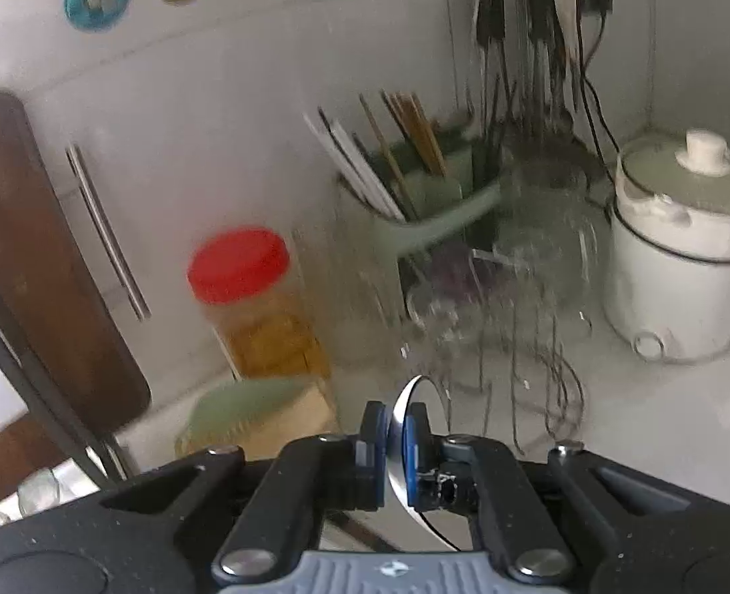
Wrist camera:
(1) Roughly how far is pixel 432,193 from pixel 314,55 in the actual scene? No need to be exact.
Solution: 191 millimetres
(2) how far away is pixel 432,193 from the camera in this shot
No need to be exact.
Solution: 520 millimetres
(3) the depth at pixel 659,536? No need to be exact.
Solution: 58 millimetres
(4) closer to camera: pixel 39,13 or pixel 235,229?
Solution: pixel 39,13
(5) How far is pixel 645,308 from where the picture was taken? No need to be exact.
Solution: 446 millimetres
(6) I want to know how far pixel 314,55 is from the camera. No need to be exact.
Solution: 463 millimetres
